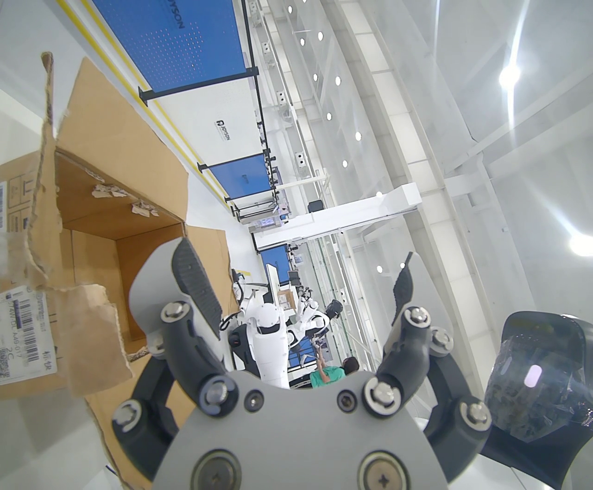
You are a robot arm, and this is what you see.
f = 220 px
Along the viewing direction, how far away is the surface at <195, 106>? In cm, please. 231.7 centimeters.
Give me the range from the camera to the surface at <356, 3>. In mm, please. About 5353 millimeters from the camera.
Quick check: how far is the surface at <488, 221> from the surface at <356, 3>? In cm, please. Somewhere around 641.6 centimeters.
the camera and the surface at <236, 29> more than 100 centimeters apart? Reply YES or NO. YES
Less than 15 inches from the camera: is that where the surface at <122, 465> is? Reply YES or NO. YES
